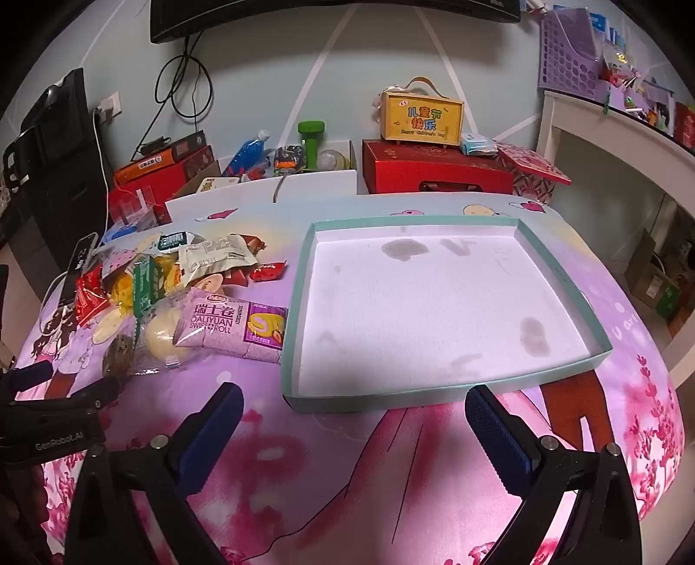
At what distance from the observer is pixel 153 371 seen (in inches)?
7.96

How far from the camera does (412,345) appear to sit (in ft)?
0.71

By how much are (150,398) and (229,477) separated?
0.11m

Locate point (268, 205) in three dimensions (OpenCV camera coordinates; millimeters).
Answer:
(-147, -178, 432)

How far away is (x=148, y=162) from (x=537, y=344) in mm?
836

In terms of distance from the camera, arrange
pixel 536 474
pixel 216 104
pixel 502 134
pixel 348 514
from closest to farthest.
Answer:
pixel 536 474 < pixel 348 514 < pixel 216 104 < pixel 502 134

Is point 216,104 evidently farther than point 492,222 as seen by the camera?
Yes

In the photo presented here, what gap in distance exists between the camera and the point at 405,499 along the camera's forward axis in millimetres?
134

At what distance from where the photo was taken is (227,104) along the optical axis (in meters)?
0.53

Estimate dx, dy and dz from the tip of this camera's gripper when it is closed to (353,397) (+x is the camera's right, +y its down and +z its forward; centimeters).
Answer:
(0.0, 2.2, 3.6)

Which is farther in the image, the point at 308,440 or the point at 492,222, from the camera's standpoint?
the point at 492,222

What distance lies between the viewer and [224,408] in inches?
3.38

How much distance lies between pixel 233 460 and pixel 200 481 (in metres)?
0.11

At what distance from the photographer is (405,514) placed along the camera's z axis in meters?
0.13

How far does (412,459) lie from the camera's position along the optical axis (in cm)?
15.4

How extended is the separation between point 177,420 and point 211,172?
699 mm

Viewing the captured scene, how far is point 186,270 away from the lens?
24.7 cm

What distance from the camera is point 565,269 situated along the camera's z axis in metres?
0.27

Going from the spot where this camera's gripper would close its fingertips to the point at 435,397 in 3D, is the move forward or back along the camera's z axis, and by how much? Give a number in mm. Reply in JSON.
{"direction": "forward", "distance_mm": 39}

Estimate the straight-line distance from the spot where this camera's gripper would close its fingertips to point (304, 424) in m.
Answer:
0.08

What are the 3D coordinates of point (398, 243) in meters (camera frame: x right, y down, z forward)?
(0.057, -0.079, 0.323)

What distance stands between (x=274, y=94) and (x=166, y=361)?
70.5cm

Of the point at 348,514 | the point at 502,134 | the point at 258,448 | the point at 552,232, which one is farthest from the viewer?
the point at 502,134

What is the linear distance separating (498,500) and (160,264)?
0.40 metres

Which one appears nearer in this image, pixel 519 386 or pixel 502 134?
pixel 519 386

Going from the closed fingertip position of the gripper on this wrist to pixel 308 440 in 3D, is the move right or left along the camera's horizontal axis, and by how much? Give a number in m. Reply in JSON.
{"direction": "left", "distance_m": 0.031}

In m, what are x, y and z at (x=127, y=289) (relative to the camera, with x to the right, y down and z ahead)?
(-0.280, -0.021, 0.246)
